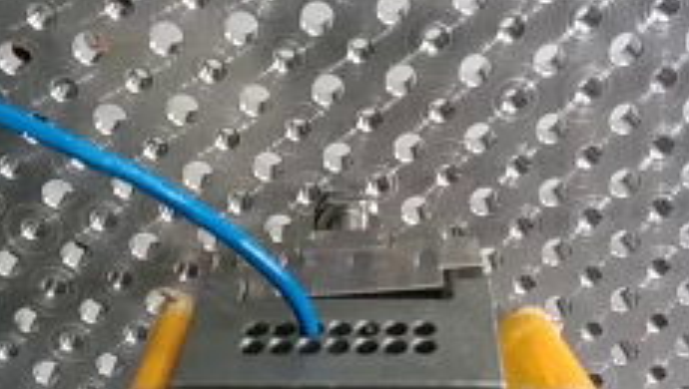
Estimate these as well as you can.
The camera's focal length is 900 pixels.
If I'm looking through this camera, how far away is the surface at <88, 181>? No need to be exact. The surface at <88, 181> sits about 25 centimeters away.
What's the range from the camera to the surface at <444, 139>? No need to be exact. It's roughly 25 centimeters from the lens.
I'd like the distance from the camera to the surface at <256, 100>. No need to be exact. Roughly 24 centimeters from the viewpoint.
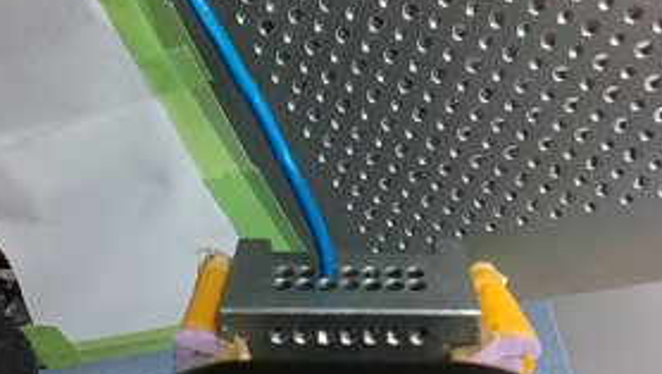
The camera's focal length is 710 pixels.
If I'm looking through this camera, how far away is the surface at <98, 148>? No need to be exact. The surface at <98, 148> sits about 50 centimeters away.
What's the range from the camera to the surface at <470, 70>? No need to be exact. It's roughly 38 centimeters from the lens.
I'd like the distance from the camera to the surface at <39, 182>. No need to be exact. Roughly 55 centimeters from the viewpoint.
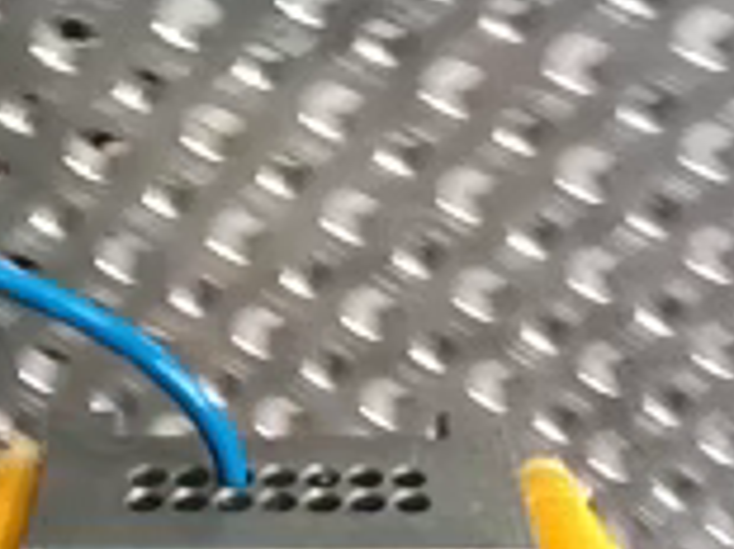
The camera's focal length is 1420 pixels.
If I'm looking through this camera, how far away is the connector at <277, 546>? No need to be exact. The connector at <277, 546> sits about 11 centimeters away.
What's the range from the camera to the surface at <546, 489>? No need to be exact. It's roughly 13 centimeters from the lens.
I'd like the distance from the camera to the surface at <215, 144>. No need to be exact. Roughly 23 centimeters from the viewpoint.
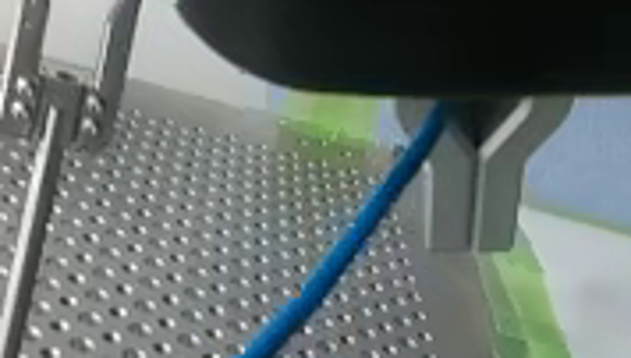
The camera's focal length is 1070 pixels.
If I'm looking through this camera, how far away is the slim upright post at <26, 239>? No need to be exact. The slim upright post at <26, 239> sits about 33 centimeters away.
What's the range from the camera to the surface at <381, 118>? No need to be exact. It's roughly 77 centimeters from the lens.
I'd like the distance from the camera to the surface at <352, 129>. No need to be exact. Roughly 76 centimeters from the viewpoint.
